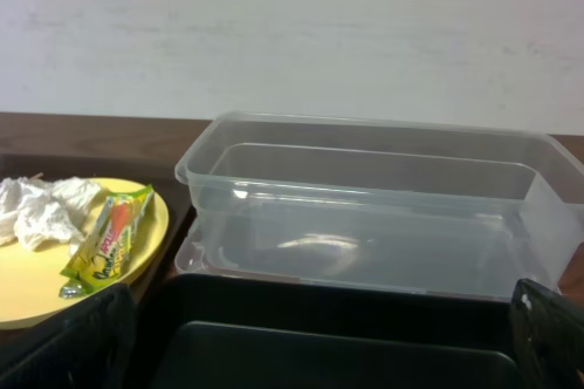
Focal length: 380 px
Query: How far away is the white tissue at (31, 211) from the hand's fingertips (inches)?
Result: 13in.
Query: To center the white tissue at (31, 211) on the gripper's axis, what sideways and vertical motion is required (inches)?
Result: 10in to the left; 4in down.
